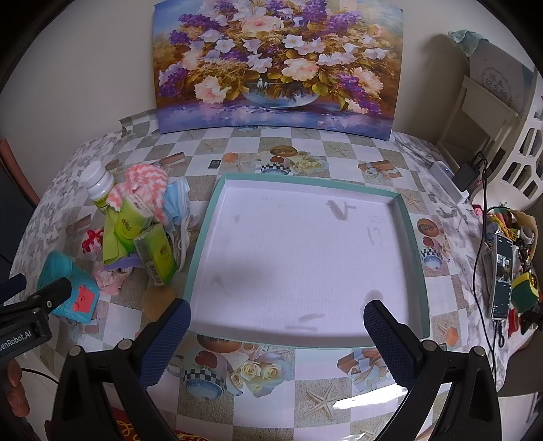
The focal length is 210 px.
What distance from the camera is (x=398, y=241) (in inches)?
11.18

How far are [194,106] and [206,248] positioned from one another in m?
0.369

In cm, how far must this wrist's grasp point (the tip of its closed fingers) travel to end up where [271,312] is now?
11.5

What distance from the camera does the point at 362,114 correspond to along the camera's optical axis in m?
0.402

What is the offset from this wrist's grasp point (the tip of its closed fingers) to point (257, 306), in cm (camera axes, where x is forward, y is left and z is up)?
(10.7, 2.2, -4.4)

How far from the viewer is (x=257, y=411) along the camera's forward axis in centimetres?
17.1

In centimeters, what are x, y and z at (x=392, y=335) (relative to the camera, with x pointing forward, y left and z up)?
(7.1, -5.0, -4.1)

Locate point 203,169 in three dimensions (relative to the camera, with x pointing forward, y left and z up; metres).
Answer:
(0.361, 0.135, 0.130)

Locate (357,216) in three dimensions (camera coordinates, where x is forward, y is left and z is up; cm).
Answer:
(30.7, -12.9, 3.5)

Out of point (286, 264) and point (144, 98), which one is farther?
point (144, 98)

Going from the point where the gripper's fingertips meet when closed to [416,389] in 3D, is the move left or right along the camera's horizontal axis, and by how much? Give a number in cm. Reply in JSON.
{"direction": "right", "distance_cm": 4.3}

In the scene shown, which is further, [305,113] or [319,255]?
[305,113]

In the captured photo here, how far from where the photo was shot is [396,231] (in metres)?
0.293

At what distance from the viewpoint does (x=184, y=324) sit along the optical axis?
0.092 m

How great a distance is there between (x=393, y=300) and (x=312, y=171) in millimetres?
255

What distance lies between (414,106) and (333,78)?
295 mm

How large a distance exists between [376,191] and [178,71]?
507mm

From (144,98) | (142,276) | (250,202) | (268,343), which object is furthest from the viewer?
(144,98)

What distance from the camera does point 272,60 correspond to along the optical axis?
329 millimetres

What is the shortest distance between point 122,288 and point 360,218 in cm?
37.7

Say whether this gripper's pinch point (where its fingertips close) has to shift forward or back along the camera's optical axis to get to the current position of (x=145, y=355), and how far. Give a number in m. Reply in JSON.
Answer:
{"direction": "back", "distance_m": 0.072}

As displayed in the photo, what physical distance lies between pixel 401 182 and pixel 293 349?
369 mm

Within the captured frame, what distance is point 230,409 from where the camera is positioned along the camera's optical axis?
6.73 inches

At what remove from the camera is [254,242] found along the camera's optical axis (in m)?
0.280

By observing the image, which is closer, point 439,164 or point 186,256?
point 186,256

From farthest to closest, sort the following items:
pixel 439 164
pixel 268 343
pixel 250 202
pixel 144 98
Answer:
pixel 144 98
pixel 439 164
pixel 250 202
pixel 268 343

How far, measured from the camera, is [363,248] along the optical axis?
0.277m
